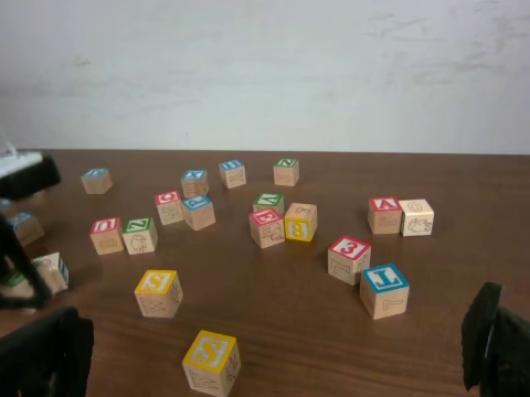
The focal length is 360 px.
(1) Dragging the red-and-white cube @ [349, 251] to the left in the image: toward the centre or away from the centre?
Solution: toward the centre
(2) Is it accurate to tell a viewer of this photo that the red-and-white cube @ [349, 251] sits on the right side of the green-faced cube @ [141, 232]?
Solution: yes
